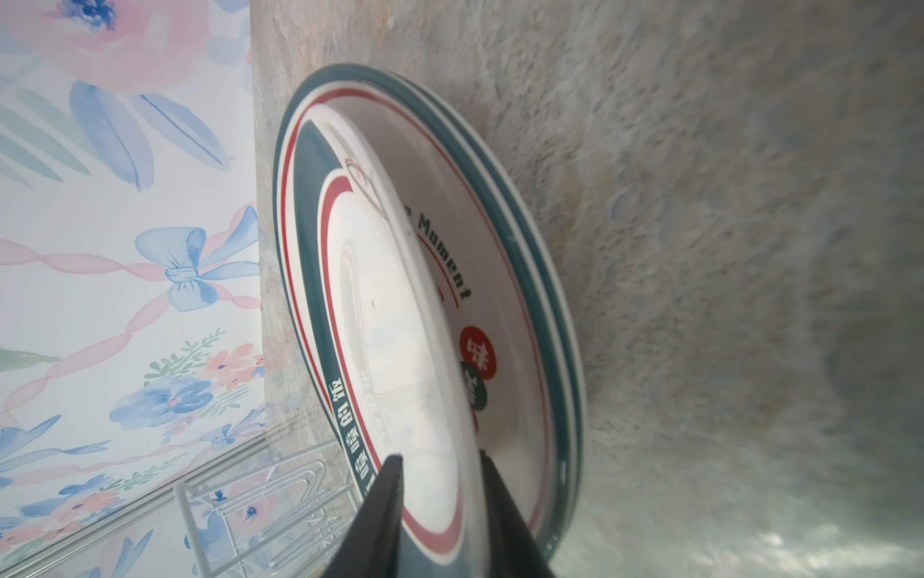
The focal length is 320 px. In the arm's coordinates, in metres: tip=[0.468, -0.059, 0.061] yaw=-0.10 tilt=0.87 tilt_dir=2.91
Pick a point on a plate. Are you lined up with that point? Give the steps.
Plate: at (367, 309)
Spot straight below the gripper: (524, 402)
Error right in the image: about -0.085 m
Error up in the image: about 0.013 m
Image right, in the arm's axes = (cos(yaw), sin(yaw)) = (cos(-0.10), sin(-0.10)) = (0.995, -0.100)
Image up, in the arm's axes = (-sin(yaw), cos(yaw)) = (0.100, 0.995)
Move = error right * image right + error up * image up = -0.085 * (0.995, -0.100) + 0.013 * (0.100, 0.995) = (-0.083, 0.021) m
New position = tip + move = (0.468, -0.059) + (-0.083, 0.021) = (0.385, -0.038) m
Length of the move = sqrt((-0.083)^2 + 0.021^2) = 0.086 m
Lined up (within 0.02 m)? 0.086 >= 0.02, so no
